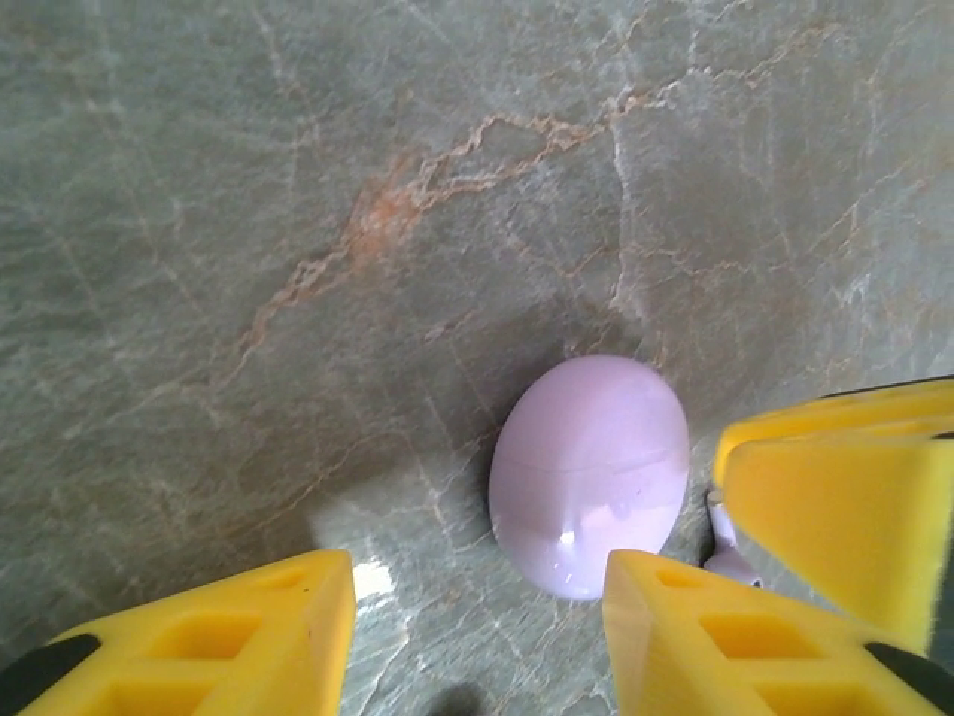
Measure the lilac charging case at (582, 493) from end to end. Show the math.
True span ≈ 4.7 cm
Endpoints: (550, 591), (627, 359)
Span in pixels = √((627 - 550)² + (591 - 359)²) = 244 px
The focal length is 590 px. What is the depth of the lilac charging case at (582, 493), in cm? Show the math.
Distance = focal length · true span / span in pixels = 590 · 4.7 / 244 = 11.4 cm
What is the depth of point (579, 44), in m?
0.118
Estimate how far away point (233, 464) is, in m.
0.086
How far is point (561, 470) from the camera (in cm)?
10.2
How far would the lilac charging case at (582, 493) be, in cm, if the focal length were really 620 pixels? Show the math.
Distance = focal length · true span / span in pixels = 620 · 4.7 / 244 = 11.9 cm
